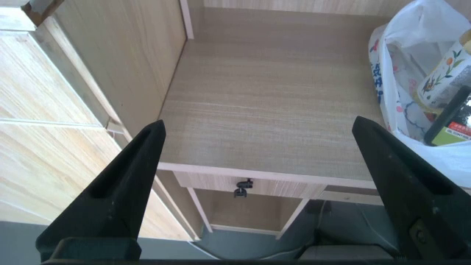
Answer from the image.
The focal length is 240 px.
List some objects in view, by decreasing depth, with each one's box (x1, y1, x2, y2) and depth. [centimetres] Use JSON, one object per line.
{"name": "white plastic bag", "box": [369, 0, 471, 187], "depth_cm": 51.2}
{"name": "light wooden cabinet", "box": [0, 0, 410, 241], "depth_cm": 44.7}

